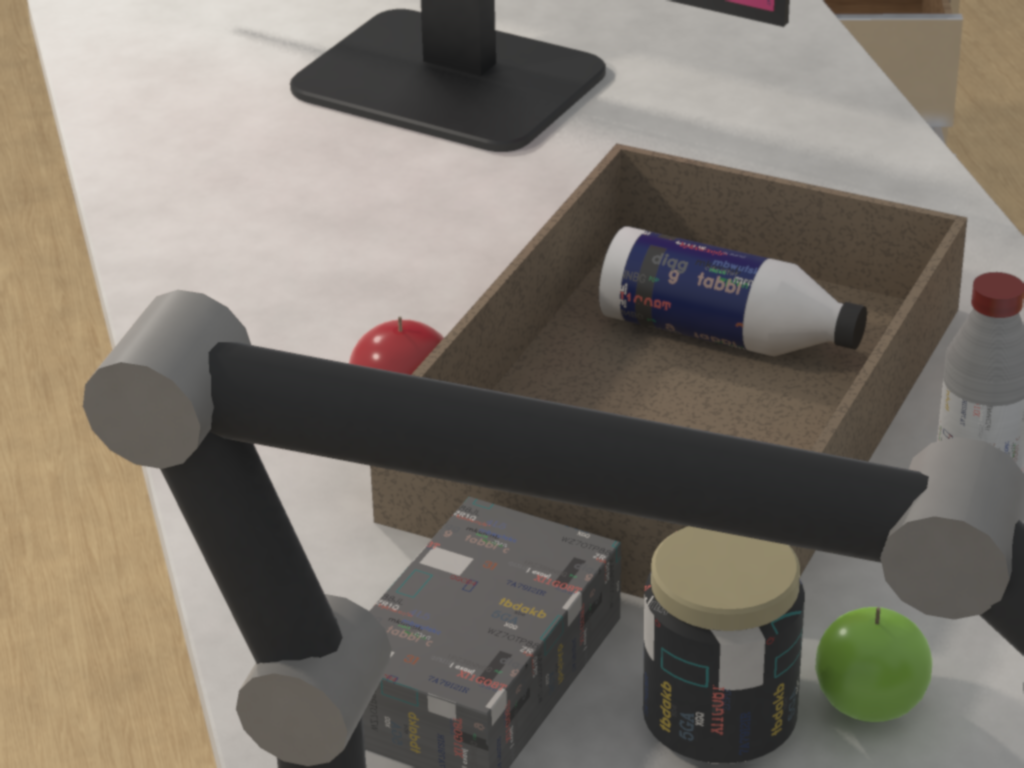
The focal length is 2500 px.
| the bottle at (722, 295) depth value (cm) | 167 |
| lens-to-jar at (722, 645) distance (cm) | 132 |
| depth of the monitor at (467, 72) (cm) | 203 |
| camera depth of the box at (488, 636) (cm) | 137 |
